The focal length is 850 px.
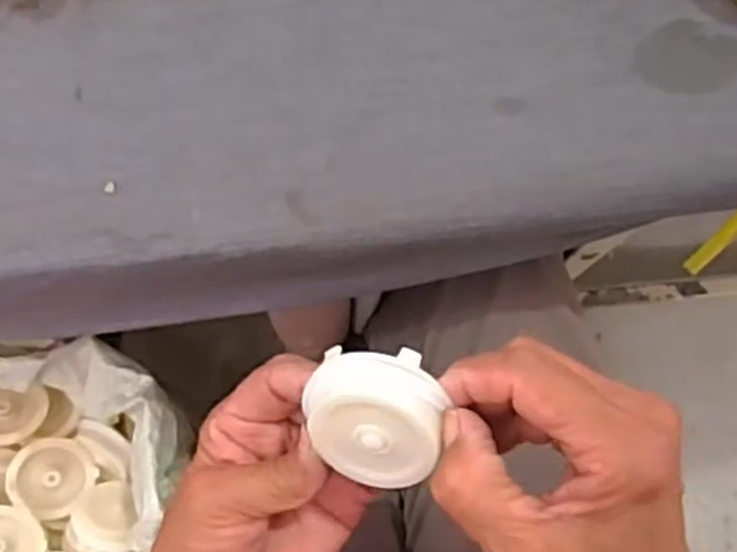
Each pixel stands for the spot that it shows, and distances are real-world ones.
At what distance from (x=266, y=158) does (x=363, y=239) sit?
0.054m

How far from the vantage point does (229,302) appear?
0.411 meters

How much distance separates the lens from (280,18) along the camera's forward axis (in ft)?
1.291

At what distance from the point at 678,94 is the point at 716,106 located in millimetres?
18

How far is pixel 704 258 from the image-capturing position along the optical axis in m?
0.505

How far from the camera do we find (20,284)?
15.07 inches

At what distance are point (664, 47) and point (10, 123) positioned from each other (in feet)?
0.960

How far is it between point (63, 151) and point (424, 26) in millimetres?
167

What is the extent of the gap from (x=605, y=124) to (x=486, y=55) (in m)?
0.062

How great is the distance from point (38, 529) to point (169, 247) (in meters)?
0.332

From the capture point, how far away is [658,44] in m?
0.395

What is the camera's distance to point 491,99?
389 millimetres

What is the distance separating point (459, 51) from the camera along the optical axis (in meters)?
0.393

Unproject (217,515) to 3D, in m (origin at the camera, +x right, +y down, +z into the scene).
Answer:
(-0.058, 0.092, 0.323)

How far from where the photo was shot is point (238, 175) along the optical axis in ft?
1.245

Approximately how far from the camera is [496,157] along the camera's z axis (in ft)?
1.261

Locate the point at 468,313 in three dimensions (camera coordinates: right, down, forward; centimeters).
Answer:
(5.8, 2.2, 48.1)

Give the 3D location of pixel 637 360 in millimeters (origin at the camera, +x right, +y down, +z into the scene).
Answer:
(348, 109, 1060)
